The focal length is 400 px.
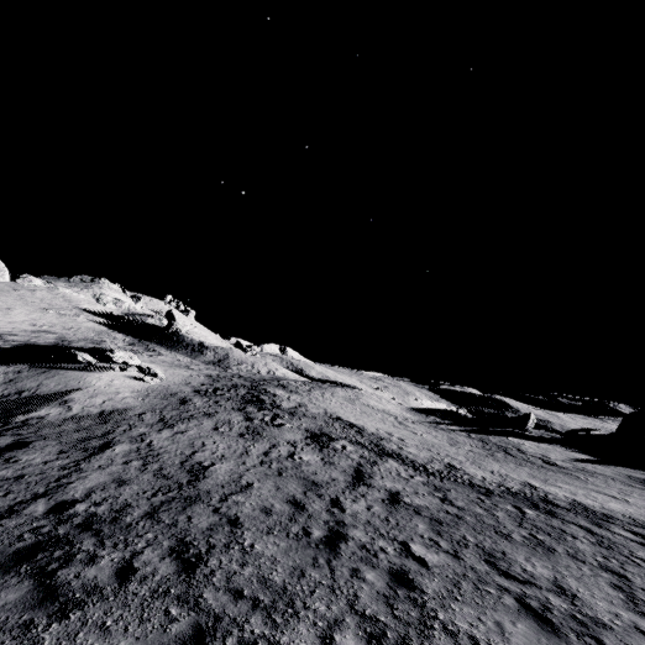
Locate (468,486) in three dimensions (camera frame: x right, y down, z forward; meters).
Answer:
(6.09, 6.89, 16.04)

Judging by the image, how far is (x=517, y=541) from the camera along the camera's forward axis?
10.3 metres

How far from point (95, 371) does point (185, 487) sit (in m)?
18.0

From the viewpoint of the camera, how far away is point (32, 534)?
790 centimetres

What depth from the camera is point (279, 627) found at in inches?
225

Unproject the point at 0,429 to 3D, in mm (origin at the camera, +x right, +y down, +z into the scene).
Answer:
(-12857, 4361, 15882)

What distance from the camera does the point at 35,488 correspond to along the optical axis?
1033 centimetres

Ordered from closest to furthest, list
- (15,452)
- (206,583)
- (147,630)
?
(147,630) → (206,583) → (15,452)

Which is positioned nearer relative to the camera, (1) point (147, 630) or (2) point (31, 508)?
(1) point (147, 630)

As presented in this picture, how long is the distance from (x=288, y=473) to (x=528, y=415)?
123ft

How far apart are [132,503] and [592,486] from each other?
2309cm

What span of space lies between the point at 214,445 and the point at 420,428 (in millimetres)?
21115

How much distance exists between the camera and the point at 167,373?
32561 millimetres

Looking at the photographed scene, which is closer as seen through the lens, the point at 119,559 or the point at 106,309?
the point at 119,559

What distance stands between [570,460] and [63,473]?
33.9m

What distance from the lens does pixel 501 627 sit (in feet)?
20.7

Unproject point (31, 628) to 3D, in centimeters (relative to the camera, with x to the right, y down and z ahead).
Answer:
(-391, 414, 522)

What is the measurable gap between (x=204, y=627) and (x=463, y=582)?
508 cm

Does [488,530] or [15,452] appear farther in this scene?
[15,452]

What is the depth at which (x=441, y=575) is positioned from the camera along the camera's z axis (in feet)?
25.8

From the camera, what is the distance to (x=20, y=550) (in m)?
7.22

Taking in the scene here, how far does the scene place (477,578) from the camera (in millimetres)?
7897

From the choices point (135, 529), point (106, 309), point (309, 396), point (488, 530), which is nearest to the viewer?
point (135, 529)
